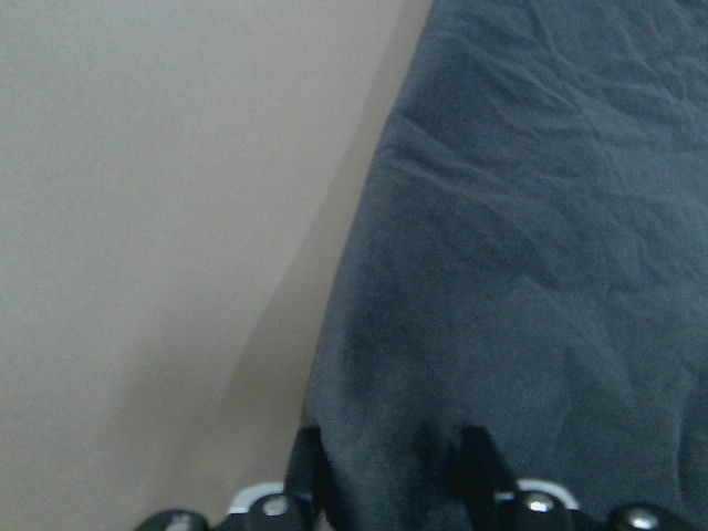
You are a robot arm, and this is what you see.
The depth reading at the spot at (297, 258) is 0.195 m.
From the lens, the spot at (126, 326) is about 0.171 m away.
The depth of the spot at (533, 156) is 0.213 m.
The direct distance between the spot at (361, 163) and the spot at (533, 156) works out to 0.071 m.
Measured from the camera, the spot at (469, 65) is 0.200 m away.
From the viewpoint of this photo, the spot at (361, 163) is 0.212 m away.
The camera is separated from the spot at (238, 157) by 0.192 m.
